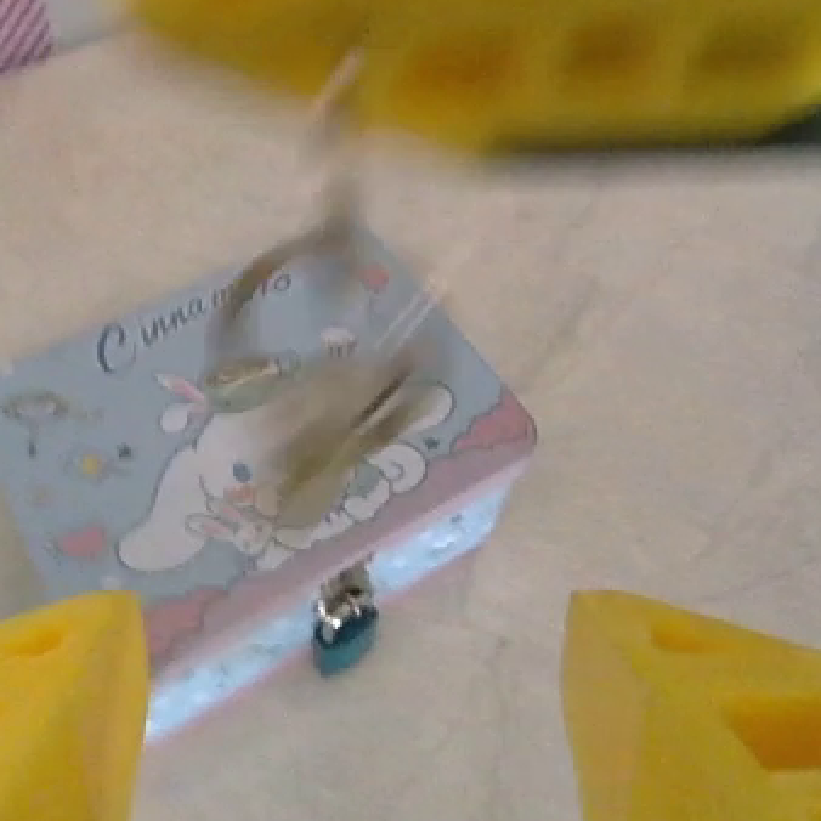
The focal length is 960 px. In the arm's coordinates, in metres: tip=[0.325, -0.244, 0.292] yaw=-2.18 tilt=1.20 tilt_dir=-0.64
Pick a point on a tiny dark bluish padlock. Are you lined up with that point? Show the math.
Tiny dark bluish padlock: pixel (348, 632)
Spot straight below the gripper: below the image
Gap right in the image ≈ 0.023 m
Gap up in the image ≈ 0.100 m
Image right, in the arm's axes = (cos(yaw), sin(yaw)) = (cos(-2.18), sin(-2.18)) = (-0.572, -0.820)
Image up, in the arm's axes = (-sin(yaw), cos(yaw)) = (0.820, -0.572)
Move = gap right * image right + gap up * image up = 0.023 * (-0.572, -0.820) + 0.100 * (0.820, -0.572) = (0.069, -0.076) m
Goal = tip + move = (0.325, -0.244) + (0.069, -0.076) = (0.394, -0.320) m
Distance to move = sqrt(0.069^2 + (-0.076)^2) = 0.103 m
Lined up (within 0.02 m)? 0.103 >= 0.02, so no
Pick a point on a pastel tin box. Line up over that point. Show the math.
Pastel tin box: pixel (219, 470)
Spot straight below the gripper: below the image
Gap right in the image ≈ -0.025 m
Gap up in the image ≈ 0.136 m
Image right, in the arm's axes = (cos(yaw), sin(yaw)) = (cos(-2.18), sin(-2.18)) = (-0.572, -0.820)
Image up, in the arm's axes = (-sin(yaw), cos(yaw)) = (0.820, -0.572)
Move = gap right * image right + gap up * image up = -0.025 * (-0.572, -0.820) + 0.136 * (0.820, -0.572) = (0.126, -0.057) m
Goal = tip + move = (0.325, -0.244) + (0.126, -0.057) = (0.451, -0.301) m
Distance to move = sqrt(0.126^2 + (-0.057)^2) = 0.138 m
Already lined up (within 0.02 m)? 0.138 >= 0.02, so no
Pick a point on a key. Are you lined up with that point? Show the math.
Key: pixel (312, 353)
Spot straight below the gripper: below the image
Gap right in the image ≈ 0.004 m
Gap up in the image ≈ 0.186 m
Image right, in the arm's axes = (cos(yaw), sin(yaw)) = (cos(-2.18), sin(-2.18)) = (-0.572, -0.820)
Image up, in the arm's axes = (-sin(yaw), cos(yaw)) = (0.820, -0.572)
Move = gap right * image right + gap up * image up = 0.004 * (-0.572, -0.820) + 0.186 * (0.820, -0.572) = (0.150, -0.110) m
Goal = tip + move = (0.325, -0.244) + (0.150, -0.110) = (0.475, -0.354) m
Distance to move = sqrt(0.150^2 + (-0.110)^2) = 0.186 m
Lined up (within 0.02 m)? 0.186 >= 0.02, so no
